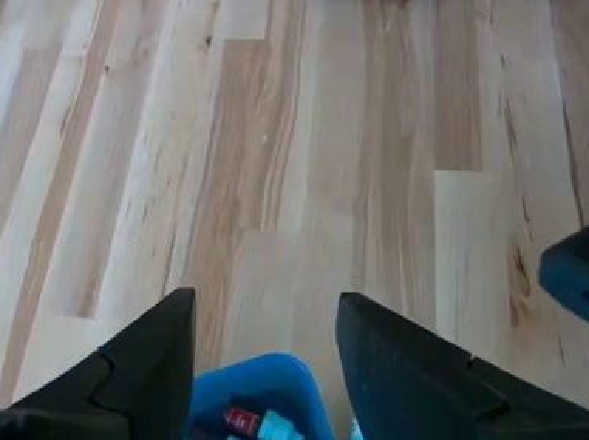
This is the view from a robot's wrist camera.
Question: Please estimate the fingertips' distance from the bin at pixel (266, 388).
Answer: Distance is 0.196 m.

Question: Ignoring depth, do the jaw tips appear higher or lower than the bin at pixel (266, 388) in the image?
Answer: In the image, the jaw tips appear higher than the bin at pixel (266, 388).

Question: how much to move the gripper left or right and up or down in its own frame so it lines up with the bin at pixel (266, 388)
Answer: Go 0.010 m to the right and 0.131 m down.

